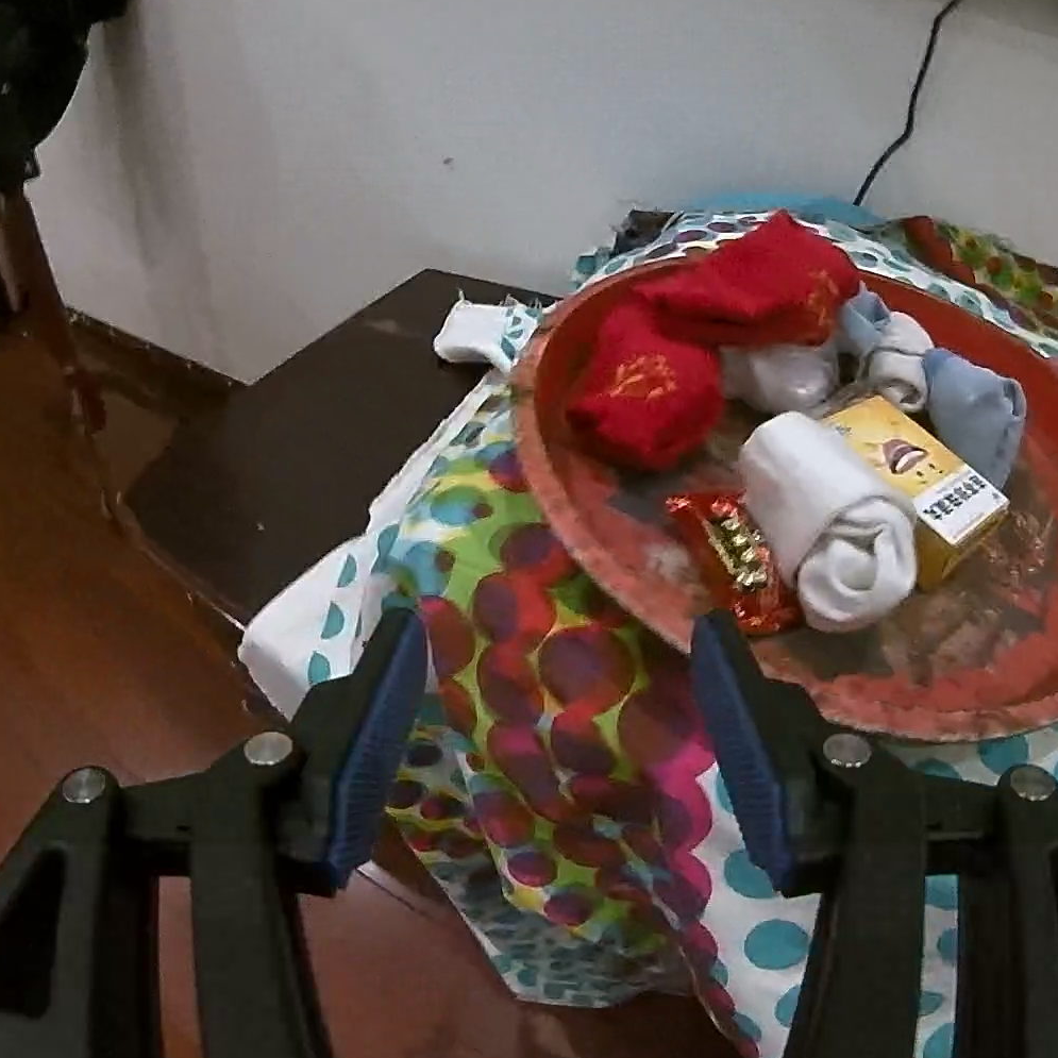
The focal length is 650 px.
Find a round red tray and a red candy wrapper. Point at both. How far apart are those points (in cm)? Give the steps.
Round red tray: pixel (1043, 617), depth ≈ 21.7 cm
Red candy wrapper: pixel (729, 550), depth ≈ 22.6 cm
Difference in the image plane ≈ 15.1 cm
Depth difference = 22.6 − 21.7 = 0.9 cm
Distance = √(difference in the image plane² + depth difference²) = √(15.1² + 0.9²) = 15.1 cm
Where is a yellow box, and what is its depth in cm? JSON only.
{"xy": [960, 507], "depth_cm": 22.6}
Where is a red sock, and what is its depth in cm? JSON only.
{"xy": [771, 286], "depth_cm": 26.5}
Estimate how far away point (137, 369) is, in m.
1.343
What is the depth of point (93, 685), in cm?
77.9
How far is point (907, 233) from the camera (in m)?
0.483
